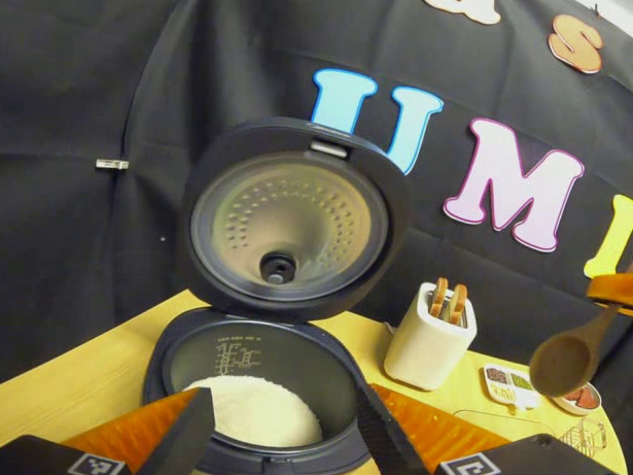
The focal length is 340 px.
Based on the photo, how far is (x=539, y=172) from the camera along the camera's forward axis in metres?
0.71

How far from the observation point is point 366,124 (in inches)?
30.66

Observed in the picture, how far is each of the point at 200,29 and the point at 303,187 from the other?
2.916 ft

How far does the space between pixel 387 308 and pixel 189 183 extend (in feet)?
2.31

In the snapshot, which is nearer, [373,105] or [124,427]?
[124,427]

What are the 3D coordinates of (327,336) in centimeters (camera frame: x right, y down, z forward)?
(1.6, 14.2, 40.0)

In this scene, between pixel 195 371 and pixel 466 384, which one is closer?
pixel 195 371

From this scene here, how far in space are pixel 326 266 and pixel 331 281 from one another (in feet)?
0.08

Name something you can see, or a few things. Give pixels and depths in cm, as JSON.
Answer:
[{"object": "open rice cooker", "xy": [256, 410], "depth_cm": 34.2}]

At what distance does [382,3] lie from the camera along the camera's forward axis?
2.255ft

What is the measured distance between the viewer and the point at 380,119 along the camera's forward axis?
30.32 inches

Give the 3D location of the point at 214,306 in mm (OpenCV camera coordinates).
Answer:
(-123, 95, 377)

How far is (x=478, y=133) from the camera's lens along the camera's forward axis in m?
0.73

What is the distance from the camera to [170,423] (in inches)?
3.84

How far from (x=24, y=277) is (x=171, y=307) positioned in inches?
17.40

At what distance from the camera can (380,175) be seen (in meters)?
0.29

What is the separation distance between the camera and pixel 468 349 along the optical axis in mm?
816

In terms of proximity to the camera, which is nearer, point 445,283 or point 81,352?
point 81,352
